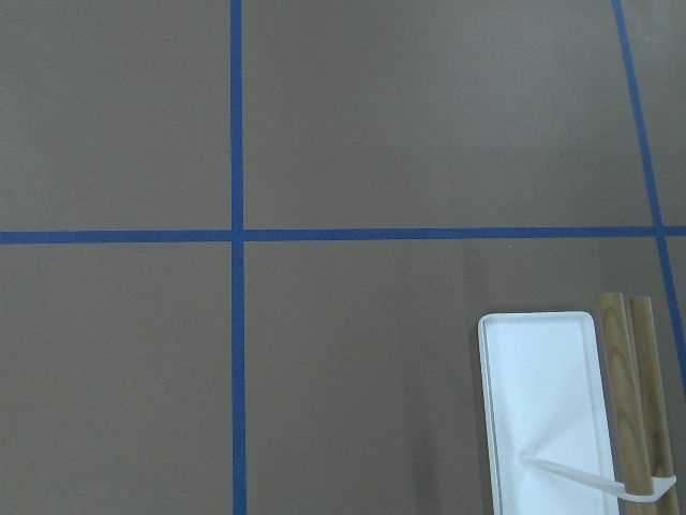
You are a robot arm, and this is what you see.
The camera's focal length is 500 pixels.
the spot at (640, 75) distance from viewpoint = 0.52 meters
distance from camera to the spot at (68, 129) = 0.42 meters
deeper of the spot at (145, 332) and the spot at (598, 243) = the spot at (598, 243)
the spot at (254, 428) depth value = 0.39 meters
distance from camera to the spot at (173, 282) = 0.41 meters
